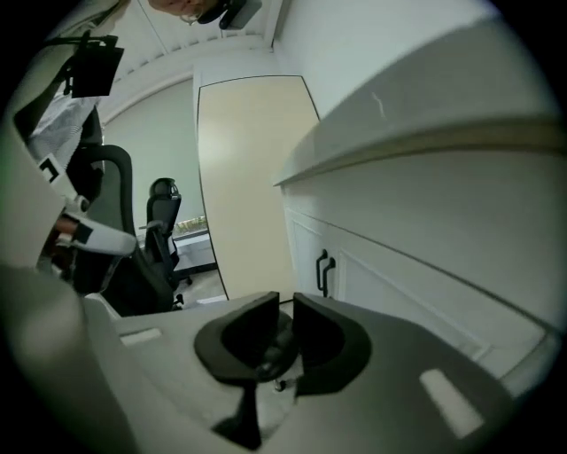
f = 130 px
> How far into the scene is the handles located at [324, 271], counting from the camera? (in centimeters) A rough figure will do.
24
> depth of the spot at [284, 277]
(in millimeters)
828
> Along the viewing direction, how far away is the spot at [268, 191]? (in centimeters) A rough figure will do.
80
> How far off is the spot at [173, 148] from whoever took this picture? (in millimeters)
1193
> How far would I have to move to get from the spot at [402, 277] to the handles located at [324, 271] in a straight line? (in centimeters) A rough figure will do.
15
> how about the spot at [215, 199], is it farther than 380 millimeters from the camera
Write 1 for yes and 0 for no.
1
